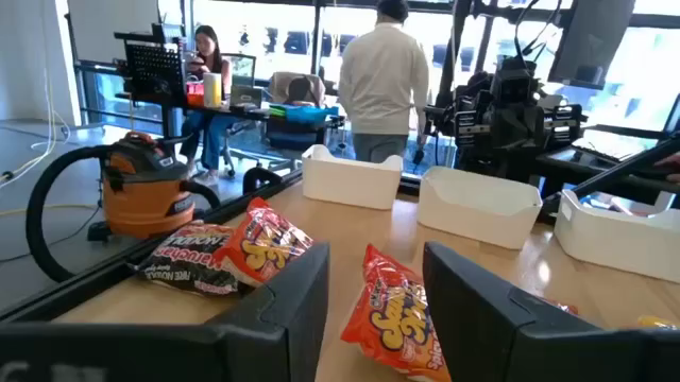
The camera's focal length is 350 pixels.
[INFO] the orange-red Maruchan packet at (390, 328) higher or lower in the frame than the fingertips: lower
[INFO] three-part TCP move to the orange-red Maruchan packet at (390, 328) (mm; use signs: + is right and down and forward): [28, 145, 131]
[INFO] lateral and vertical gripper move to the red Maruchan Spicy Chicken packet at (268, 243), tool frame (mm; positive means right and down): [-90, 117]
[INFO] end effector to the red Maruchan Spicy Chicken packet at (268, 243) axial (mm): 226
